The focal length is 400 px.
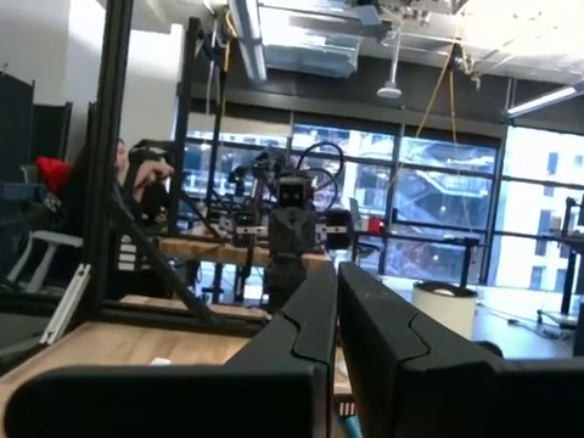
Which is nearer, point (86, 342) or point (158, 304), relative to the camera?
point (86, 342)

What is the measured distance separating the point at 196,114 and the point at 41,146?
134.0 cm

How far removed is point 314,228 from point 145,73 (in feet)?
11.601

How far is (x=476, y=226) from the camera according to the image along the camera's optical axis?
4548 mm

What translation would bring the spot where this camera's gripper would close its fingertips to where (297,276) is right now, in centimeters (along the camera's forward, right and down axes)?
(63.9, -0.3, 9.1)

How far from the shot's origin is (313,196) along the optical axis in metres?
0.664

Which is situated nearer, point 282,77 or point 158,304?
point 158,304

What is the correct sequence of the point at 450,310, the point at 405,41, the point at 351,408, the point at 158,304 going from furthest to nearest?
the point at 405,41, the point at 158,304, the point at 450,310, the point at 351,408

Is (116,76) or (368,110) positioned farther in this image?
(368,110)

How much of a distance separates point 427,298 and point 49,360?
58.4 centimetres

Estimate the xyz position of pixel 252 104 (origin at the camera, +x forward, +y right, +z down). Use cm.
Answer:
(441.0, -43.5, -127.9)

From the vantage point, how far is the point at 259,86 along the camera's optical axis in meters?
4.405

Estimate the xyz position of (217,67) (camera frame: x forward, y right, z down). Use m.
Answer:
(3.662, -0.687, -1.399)

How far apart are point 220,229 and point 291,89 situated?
281.1 centimetres

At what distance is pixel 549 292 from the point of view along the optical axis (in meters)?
4.531

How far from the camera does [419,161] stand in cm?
451.9

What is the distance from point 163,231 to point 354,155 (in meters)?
3.036

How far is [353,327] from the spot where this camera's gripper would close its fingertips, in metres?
0.023

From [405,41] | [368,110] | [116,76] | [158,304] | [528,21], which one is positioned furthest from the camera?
[368,110]

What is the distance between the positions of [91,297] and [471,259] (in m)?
4.540

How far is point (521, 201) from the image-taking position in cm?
453.8

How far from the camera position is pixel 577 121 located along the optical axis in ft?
14.568

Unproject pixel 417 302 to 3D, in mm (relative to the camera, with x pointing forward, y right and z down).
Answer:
(659, 212, 140)

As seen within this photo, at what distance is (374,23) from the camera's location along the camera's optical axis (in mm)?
3604

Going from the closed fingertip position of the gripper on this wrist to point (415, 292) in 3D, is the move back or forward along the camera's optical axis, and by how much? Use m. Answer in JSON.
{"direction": "forward", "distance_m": 0.560}

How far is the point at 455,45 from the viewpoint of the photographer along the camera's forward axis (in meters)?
4.041

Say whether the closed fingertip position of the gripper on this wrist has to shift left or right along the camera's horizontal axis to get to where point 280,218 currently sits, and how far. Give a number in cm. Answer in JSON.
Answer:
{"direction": "left", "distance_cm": 3.1}
